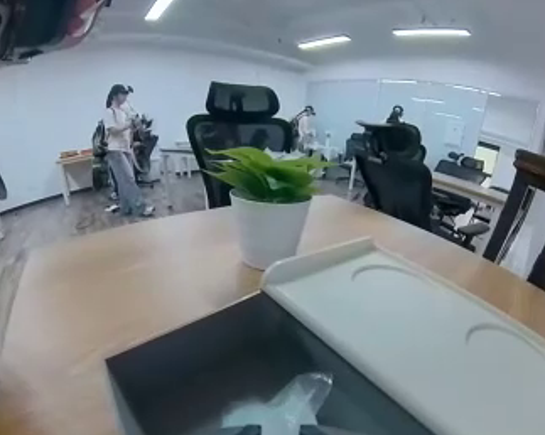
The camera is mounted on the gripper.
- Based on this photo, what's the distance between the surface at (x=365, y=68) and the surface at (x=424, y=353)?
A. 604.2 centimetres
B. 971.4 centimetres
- A
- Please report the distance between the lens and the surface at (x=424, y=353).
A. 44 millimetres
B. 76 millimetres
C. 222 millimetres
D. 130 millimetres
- D
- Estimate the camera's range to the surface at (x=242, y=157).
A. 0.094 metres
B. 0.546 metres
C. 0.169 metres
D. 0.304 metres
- D
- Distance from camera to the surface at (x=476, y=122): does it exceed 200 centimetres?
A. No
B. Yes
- B
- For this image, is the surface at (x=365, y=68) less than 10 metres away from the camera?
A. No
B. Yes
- B
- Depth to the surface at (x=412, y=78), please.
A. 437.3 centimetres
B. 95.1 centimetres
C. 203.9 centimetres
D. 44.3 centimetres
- A
